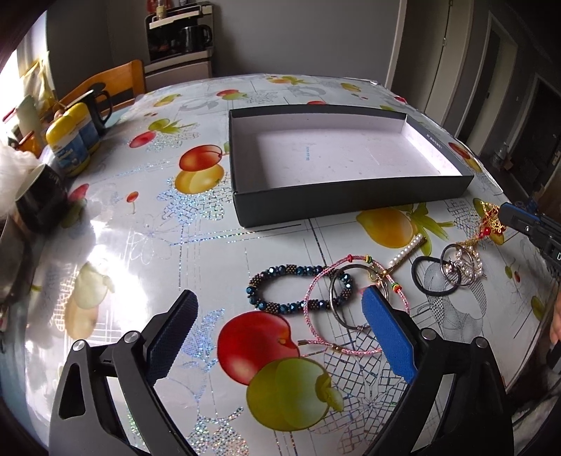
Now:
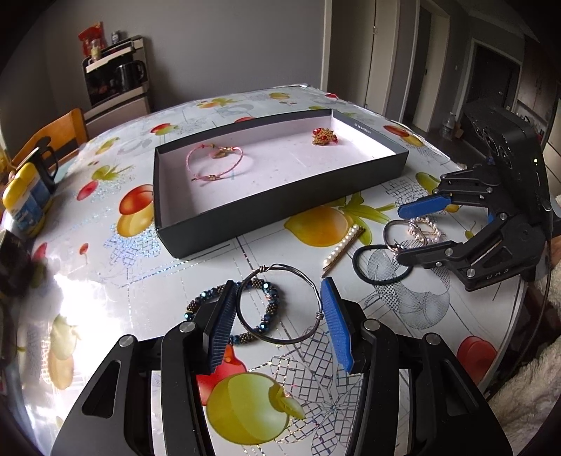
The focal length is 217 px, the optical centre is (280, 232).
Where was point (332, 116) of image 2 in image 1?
[406, 121]
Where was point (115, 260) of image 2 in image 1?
[169, 215]
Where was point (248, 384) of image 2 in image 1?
[297, 370]
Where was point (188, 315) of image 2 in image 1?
[251, 289]
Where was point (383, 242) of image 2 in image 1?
[440, 257]
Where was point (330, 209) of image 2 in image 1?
[399, 213]
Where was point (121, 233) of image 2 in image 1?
[179, 188]
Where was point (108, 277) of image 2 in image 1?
[158, 231]
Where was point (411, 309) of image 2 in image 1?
[452, 326]
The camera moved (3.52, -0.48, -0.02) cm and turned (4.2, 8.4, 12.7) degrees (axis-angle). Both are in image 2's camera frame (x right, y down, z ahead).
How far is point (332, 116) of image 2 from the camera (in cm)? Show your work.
In image 1: (406, 121)
Lens distortion: too large to triangulate
Estimated depth ≈ 33.2 cm
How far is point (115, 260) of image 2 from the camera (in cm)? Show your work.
In image 1: (169, 215)
Lens distortion: too large to triangulate
Estimated depth ≈ 17.2 cm
